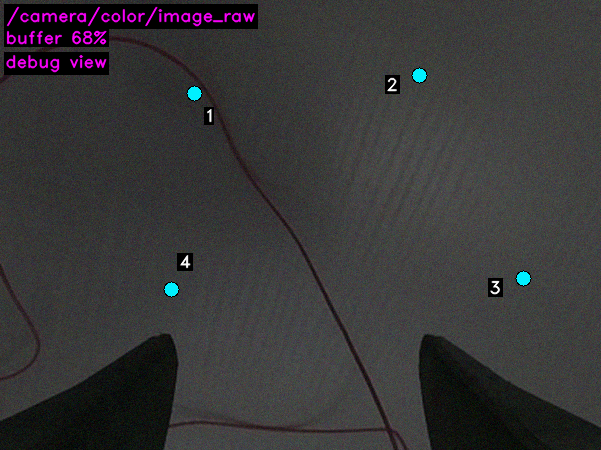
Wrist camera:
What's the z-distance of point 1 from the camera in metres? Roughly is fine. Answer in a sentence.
I'd estimate 0.19 m.
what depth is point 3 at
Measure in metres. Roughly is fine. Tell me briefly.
Roughly 0.21 m.
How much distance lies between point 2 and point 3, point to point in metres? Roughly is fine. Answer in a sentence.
It comes to 0.08 m.
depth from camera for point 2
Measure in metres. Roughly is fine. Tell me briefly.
Roughly 0.19 m.
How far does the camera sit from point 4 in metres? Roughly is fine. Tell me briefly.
0.20 m from the camera.
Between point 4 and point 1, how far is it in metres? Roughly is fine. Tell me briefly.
approx 0.06 m
